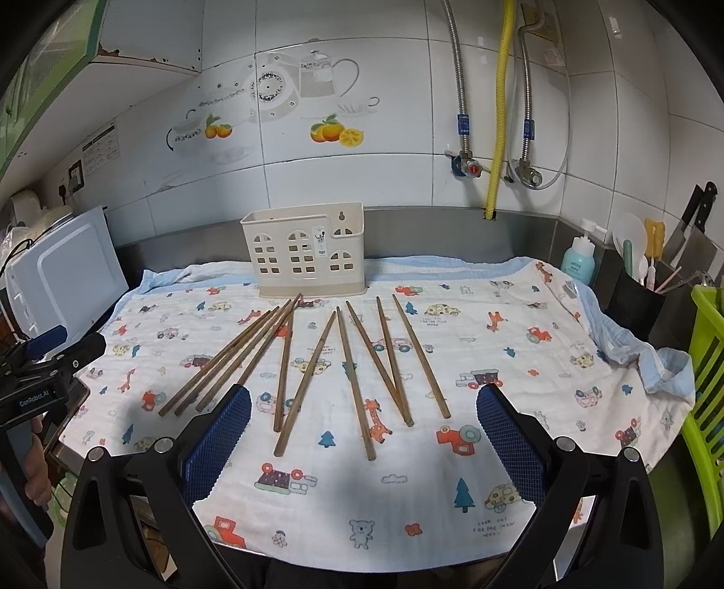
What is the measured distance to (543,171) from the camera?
45.6 cm

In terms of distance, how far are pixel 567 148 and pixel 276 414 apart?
0.736m

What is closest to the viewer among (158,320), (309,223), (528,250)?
(309,223)

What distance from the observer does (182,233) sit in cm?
52.4

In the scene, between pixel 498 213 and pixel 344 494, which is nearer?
pixel 344 494

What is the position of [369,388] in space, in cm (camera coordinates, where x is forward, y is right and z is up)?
(30.4, 0.9, -9.0)

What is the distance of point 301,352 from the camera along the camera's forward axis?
1.173ft

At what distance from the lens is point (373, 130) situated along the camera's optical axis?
17.47 inches

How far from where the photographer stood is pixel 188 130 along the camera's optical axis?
41.6 centimetres

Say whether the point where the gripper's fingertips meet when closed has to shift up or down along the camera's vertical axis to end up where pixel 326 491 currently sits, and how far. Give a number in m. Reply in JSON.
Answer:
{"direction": "down", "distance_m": 0.123}

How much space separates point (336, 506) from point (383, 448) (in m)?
0.073

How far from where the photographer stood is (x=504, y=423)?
82mm

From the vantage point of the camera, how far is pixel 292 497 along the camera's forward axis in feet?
0.649

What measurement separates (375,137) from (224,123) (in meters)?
0.307

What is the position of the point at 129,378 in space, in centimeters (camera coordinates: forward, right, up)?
(30.6, -35.6, -10.8)

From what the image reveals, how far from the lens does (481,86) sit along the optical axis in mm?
372

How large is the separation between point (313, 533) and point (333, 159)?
22.00 inches

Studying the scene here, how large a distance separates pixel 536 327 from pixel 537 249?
276mm

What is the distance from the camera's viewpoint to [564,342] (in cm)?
33.3

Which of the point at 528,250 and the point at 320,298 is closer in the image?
the point at 320,298

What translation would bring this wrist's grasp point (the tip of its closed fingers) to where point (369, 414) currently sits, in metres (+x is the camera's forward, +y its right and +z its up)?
(0.146, 0.007, -0.074)

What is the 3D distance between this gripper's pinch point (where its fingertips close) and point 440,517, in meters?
0.157

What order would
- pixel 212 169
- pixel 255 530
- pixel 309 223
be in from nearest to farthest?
pixel 255 530 → pixel 309 223 → pixel 212 169

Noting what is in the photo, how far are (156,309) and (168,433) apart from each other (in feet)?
1.089

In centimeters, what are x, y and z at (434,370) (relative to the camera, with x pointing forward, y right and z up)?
(32.0, 8.7, -7.4)

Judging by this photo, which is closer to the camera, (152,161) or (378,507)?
(378,507)

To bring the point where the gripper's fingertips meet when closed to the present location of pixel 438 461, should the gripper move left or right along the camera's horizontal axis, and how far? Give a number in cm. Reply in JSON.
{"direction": "right", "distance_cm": 7.0}
